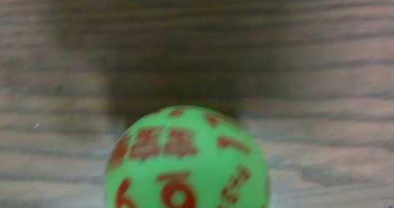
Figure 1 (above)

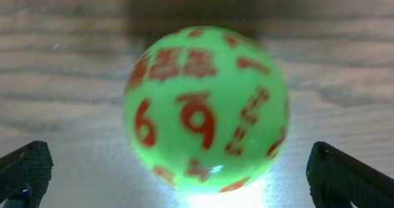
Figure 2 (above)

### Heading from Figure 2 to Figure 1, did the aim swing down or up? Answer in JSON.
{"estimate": "up"}

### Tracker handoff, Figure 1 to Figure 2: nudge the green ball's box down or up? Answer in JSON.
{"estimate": "up"}

